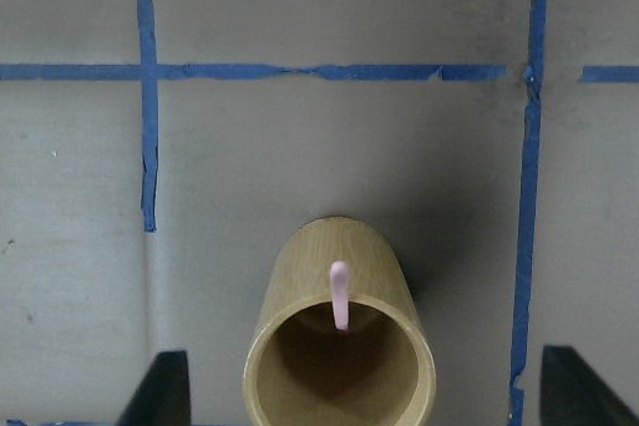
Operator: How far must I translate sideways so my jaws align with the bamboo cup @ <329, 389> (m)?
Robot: Left by 0.007m.
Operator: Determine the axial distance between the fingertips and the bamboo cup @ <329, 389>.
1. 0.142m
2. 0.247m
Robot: 1
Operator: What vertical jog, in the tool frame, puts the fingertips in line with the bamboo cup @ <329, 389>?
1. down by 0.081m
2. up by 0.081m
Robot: 1
